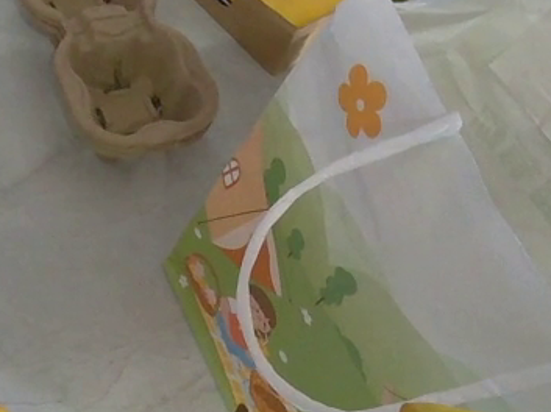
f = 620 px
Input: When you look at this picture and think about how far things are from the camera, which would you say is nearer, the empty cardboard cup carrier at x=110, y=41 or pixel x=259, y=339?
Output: Pixel x=259, y=339, I think.
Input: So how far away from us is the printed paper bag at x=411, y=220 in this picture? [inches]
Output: The depth is 8.0 inches.
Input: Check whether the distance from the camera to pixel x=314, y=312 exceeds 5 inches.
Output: Yes.
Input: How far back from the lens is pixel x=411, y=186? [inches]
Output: Somewhere near 7.8 inches.
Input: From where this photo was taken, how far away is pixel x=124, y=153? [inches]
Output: About 15.7 inches.
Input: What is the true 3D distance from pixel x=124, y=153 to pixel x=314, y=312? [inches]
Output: Somewhere around 7.4 inches.
